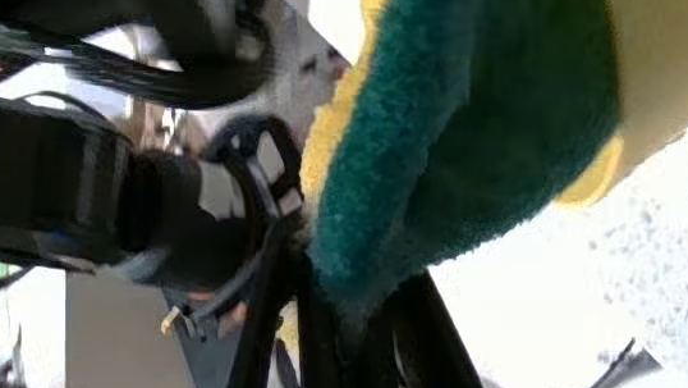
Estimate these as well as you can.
Between point (77, 322) and the sponge at (461, 64), the distance is 151.1 centimeters.
Between point (77, 322) and point (313, 342), the one that lies farther from the camera is point (77, 322).
A string stretched from point (518, 103) to point (349, 168) would measure 2.5 centimeters.
Looking through the camera, the sponge at (461, 64) is about 10.6 centimeters away.
